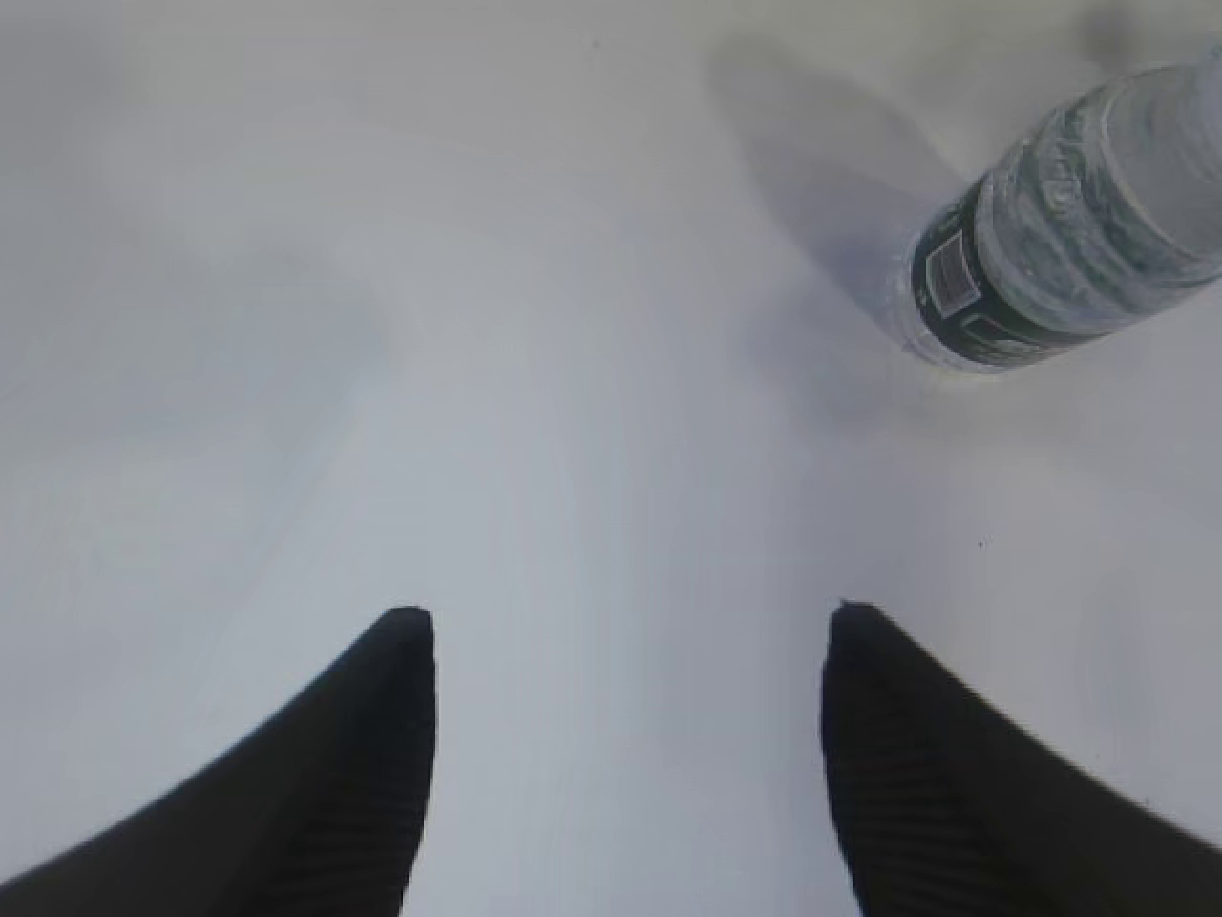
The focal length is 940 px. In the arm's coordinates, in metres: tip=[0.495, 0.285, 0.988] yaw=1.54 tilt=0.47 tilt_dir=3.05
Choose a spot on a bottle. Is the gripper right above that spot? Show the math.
Bottle: pixel (1089, 230)
Spot straight below the gripper: (601, 580)
Error right in the picture: about 0.114 m
Error up in the picture: about 0.091 m
Picture right, in the arm's axes = (cos(yaw), sin(yaw)) = (cos(1.54), sin(1.54)) = (0.031, 1.000)
Picture up, in the arm's axes = (-sin(yaw), cos(yaw)) = (-1.000, 0.031)
Move = error right * picture right + error up * picture up = 0.114 * (0.031, 1.000) + 0.091 * (-1.000, 0.031) = (-0.087, 0.117) m
Goal = tip + move = (0.495, 0.285) + (-0.087, 0.117) = (0.408, 0.402) m
Length of the move = sqrt((-0.087)^2 + 0.117^2) = 0.146 m
Lined up (within 0.02 m)? 0.146 >= 0.02, so no
